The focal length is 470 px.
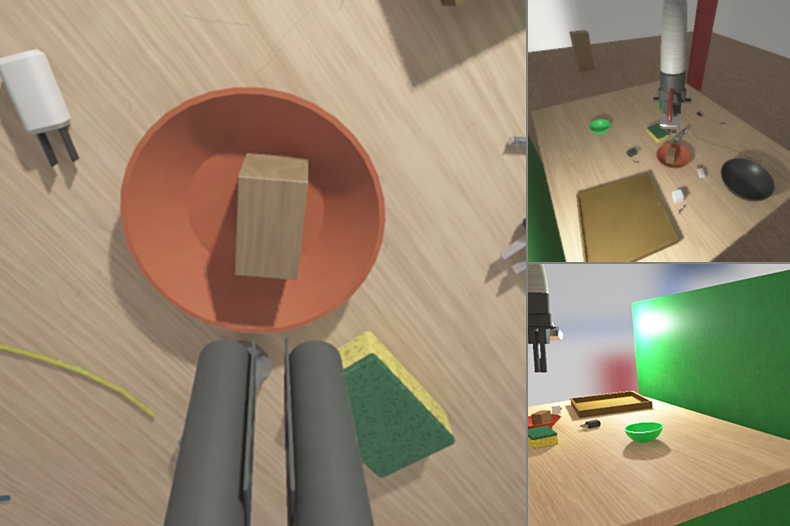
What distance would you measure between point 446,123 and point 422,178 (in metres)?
0.03

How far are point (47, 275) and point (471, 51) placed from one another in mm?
275

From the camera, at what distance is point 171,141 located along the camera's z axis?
24.0cm

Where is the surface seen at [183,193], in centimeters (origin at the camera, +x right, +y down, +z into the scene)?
(-4.5, -3.9, 26.6)

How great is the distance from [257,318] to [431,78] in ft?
0.53

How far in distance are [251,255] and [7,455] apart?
1.004 feet

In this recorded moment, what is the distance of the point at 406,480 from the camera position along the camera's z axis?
0.37 metres

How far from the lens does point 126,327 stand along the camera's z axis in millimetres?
321

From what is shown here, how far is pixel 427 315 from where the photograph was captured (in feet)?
0.98

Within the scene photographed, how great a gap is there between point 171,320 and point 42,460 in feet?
0.63

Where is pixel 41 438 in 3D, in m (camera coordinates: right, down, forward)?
(-0.177, 0.140, 0.381)

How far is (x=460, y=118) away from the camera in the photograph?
9.46 inches

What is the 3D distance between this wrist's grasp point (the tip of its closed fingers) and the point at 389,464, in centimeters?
25.0

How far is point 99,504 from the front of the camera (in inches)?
16.45

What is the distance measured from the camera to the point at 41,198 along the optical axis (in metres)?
0.28

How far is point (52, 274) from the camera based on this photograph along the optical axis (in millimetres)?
306

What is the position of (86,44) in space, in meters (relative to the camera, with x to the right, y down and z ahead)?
(-0.088, -0.109, 0.238)

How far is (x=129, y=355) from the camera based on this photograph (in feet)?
1.09

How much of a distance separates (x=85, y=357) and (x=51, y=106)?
17.6 centimetres
